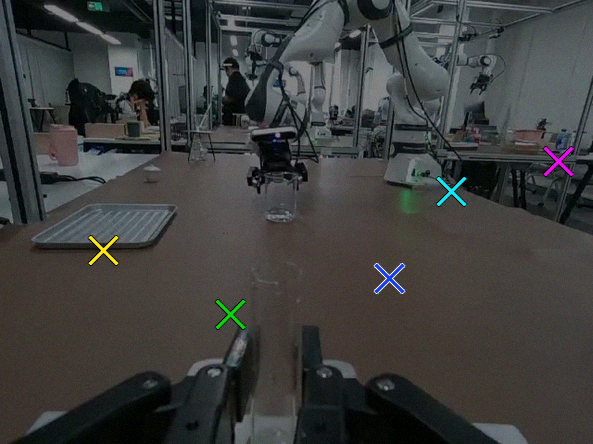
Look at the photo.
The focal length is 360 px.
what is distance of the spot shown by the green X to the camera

roughly 42.7 centimetres

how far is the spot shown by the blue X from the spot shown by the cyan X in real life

roughly 77.3 centimetres

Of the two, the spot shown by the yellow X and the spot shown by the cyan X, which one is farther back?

the spot shown by the cyan X

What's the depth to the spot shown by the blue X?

roughly 53.8 centimetres

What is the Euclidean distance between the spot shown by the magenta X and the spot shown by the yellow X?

roughly 336.6 centimetres

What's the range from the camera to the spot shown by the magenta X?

roughly 286.7 centimetres

